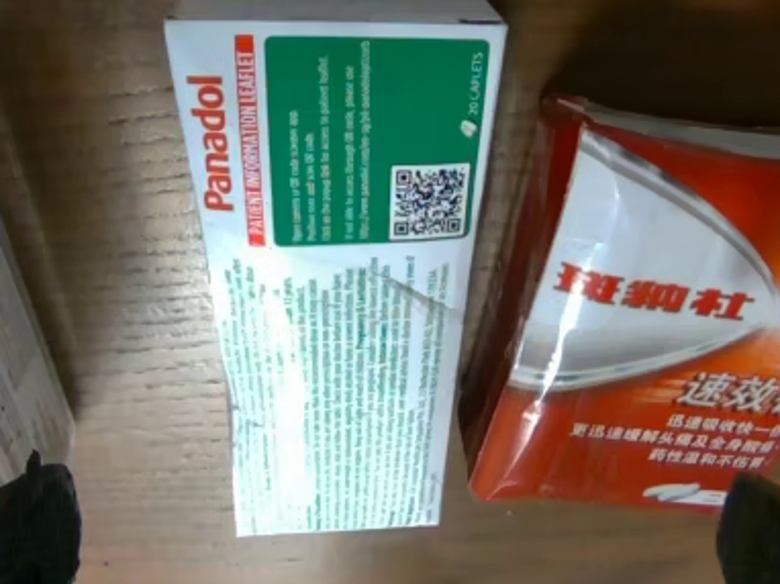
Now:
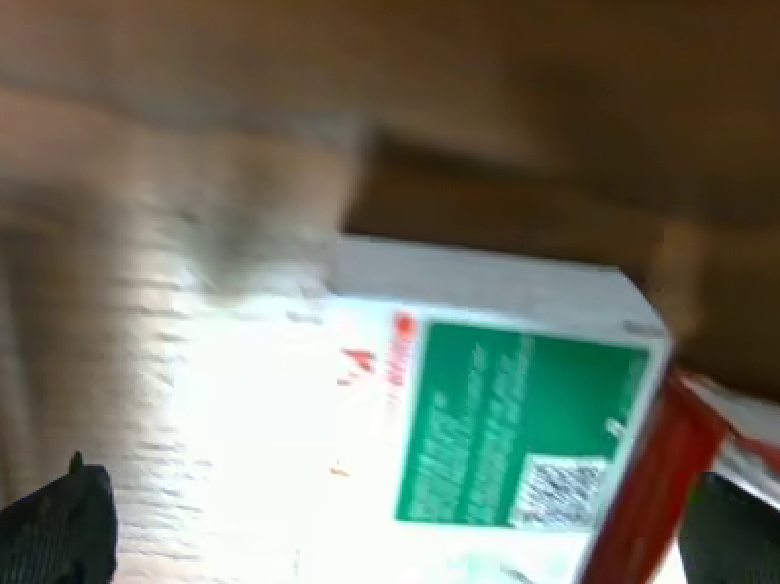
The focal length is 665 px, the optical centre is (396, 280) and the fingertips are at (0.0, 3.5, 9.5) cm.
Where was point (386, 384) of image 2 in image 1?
[238, 108]
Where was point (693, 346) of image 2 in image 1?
[564, 67]
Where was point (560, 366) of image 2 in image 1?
[403, 69]
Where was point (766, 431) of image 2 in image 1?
[626, 125]
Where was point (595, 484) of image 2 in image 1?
[458, 188]
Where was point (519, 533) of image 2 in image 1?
[396, 245]
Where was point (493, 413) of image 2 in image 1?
[348, 126]
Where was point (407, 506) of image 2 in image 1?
[288, 231]
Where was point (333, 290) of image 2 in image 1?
[171, 19]
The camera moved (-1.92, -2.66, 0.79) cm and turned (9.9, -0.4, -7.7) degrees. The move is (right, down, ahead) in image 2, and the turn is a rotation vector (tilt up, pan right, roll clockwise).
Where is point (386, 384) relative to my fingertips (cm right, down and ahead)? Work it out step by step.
Same point in image 1: (238, 108)
Lens distortion: small
Corrected for the turn = (238, 108) rotated by (-9.9, 0.4, 7.7) degrees = (264, 208)
Disparity in y = 208 - 384 = -176 px
Pixels from centre = 208 - 280 = -72 px
Depth = (focal length * move down - pixels from centre * move ahead) / disparity = (665 * (-2.66) - (-72) * 0.79) / (-176) = (-1768.9 - (-56.88)) / (-176) = -1712.02 / (-176) = 9.7 cm
Right of the camera = (x - centre x) * depth / focal length = (386 - 396) * 9.7 / 665 = -0.1 cm
Down from the camera = (y - centre y) * depth / focal length = (384 - 280) * 9.7 / 665 = 1.5 cm
Offset = (right, down, depth) - fingertips = (-0.1, 1.5, 9.7) - (0.0, 3.5, 9.5) = (-0.1, -2.0, 0.2) cm
Between the fingers? maybe
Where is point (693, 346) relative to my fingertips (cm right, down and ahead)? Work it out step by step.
Same point in image 1: (564, 67)
Lens distortion: small
Corrected for the turn = (564, 67) rotated by (-9.9, 0.4, 7.7) degrees = (581, 211)
Disparity in y = 211 - 346 = -135 px
Pixels from centre = 211 - 280 = -69 px
Depth = (focal length * move down - pixels from centre * move ahead) / disparity = (665 * (-2.66) - (-69) * 0.79) / (-135) = (-1768.9 - (-54.51)) / (-135) = -1714.39 / (-135) = 12.7 cm
Right of the camera = (x - centre x) * depth / focal length = (693 - 396) * 12.7 / 665 = 5.7 cm
Down from the camera = (y - centre y) * depth / focal length = (346 - 280) * 12.7 / 665 = 1.3 cm
Offset = (right, down, depth) - fingertips = (5.7, 1.3, 12.7) - (0.0, 3.5, 9.5) = (5.7, -2.2, 3.2) cm
Between the fingers? no
